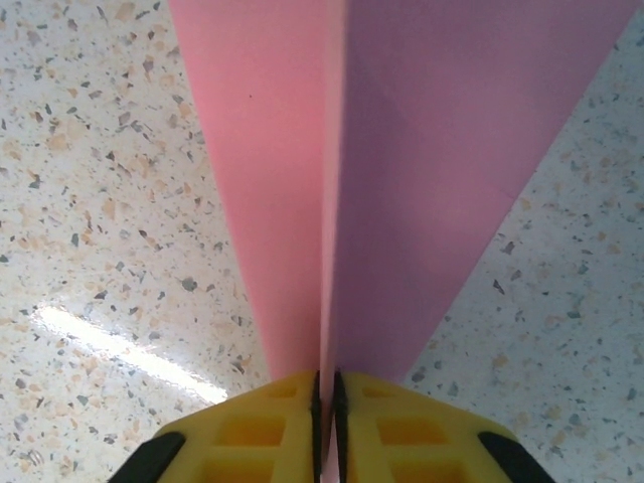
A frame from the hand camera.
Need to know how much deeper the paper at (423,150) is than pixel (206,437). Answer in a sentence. The camera's distance to the paper at (423,150) is greater than its distance to pixel (206,437) by 3.3 cm.
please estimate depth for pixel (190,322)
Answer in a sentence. The range from the camera to pixel (190,322) is 10.0 cm.
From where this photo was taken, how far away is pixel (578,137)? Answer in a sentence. Measured from the camera, pixel (578,137) is 9.7 cm away.
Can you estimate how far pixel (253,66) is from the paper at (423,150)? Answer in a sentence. The paper at (423,150) and pixel (253,66) sit about 4.6 cm from each other.
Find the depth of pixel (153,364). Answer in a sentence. The range from the camera to pixel (153,364) is 10.1 cm.
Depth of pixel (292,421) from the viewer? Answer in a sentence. The estimated depth of pixel (292,421) from the camera is 6.7 cm.
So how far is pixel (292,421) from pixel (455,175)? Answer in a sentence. Pixel (292,421) and pixel (455,175) sit about 6.7 cm from each other.
